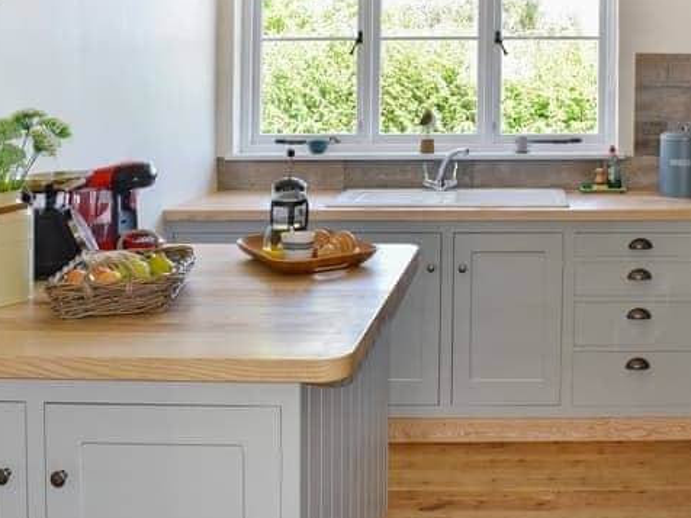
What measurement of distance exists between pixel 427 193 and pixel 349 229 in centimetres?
58

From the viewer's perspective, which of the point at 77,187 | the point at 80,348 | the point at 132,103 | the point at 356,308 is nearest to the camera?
the point at 80,348

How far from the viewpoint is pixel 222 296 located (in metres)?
2.41

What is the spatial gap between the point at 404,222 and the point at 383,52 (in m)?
1.09

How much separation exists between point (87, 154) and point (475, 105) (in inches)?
83.5

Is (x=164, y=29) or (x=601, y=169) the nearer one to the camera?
(x=164, y=29)

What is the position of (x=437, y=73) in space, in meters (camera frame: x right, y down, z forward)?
(0.40, -0.80, 4.91)

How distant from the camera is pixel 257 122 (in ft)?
16.4

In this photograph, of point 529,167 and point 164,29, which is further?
point 529,167

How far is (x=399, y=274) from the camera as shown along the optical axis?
266cm

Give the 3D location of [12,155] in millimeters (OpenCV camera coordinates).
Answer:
(-657, -203, 2252)

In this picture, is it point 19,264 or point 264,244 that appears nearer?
point 19,264

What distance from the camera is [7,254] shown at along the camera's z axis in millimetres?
2269

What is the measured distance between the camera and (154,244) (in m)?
2.68

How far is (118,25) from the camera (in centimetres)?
348

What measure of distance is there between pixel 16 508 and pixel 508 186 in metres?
3.24

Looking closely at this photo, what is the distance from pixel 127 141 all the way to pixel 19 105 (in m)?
0.81

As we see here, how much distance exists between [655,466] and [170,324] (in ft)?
7.98

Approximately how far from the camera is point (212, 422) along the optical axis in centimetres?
191

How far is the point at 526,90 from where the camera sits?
4896mm

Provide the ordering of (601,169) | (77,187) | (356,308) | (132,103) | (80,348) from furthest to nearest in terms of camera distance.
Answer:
(601,169) > (132,103) > (77,187) > (356,308) > (80,348)

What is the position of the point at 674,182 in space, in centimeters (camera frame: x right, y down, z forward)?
(130, -30, 447)

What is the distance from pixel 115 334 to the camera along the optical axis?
203 cm
